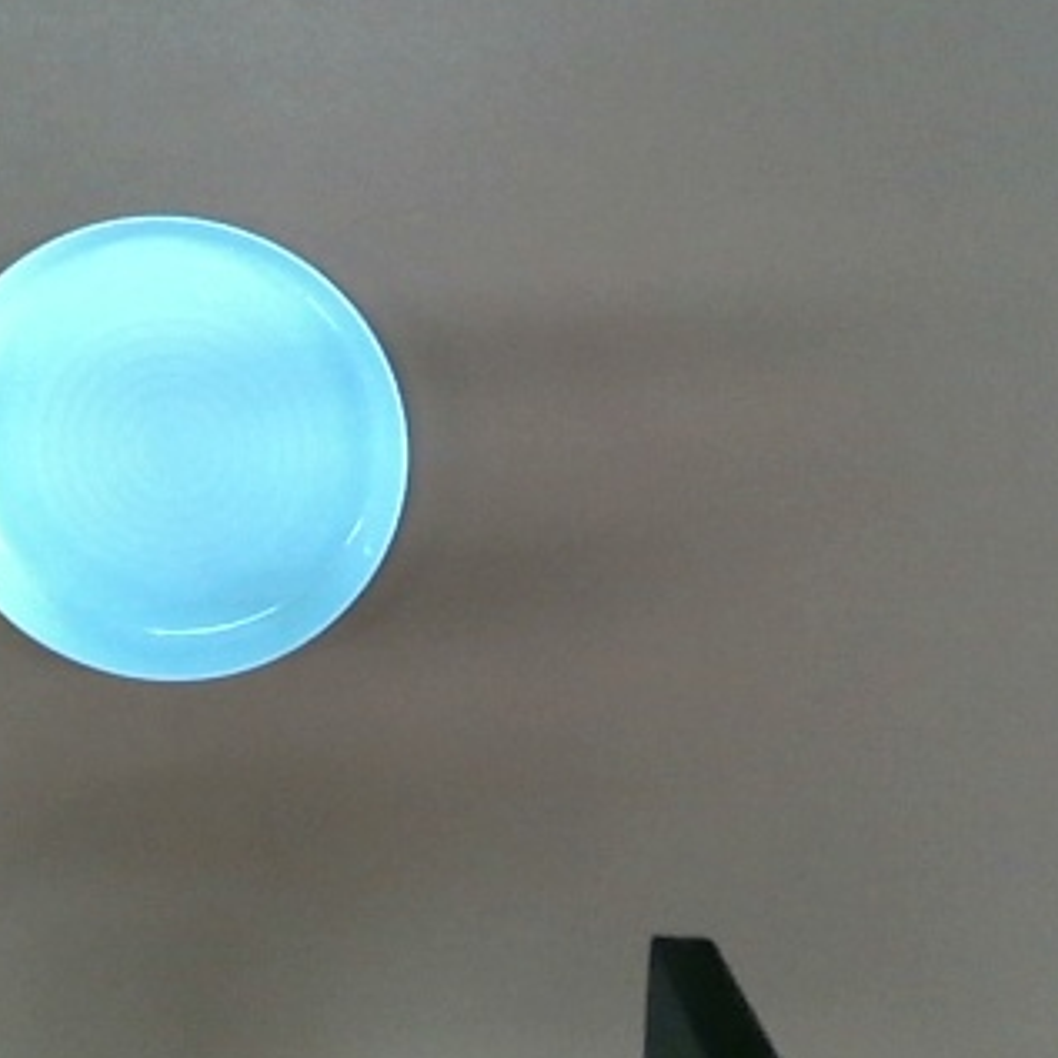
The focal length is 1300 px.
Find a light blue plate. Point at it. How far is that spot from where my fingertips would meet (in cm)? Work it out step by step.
Where the fingertips would meet: pixel (280, 966), depth ≈ 16.4 cm
Light blue plate: pixel (168, 432), depth ≈ 50.6 cm
Ahead = object depth - fingertip depth = 50.6 - 16.4 = 34.2 cm
Right of the fingertips ≈ -6.6 cm
Down from the fingertips ≈ -8.5 cm
Distance = sqrt(ahead^2 + right^2 + down^2) = sqrt(34.2^2 + (-6.6)^2 + (-8.5)^2) = 35.9 cm
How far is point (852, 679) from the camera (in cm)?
55.2
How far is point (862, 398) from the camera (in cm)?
51.9
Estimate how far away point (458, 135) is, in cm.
48.4
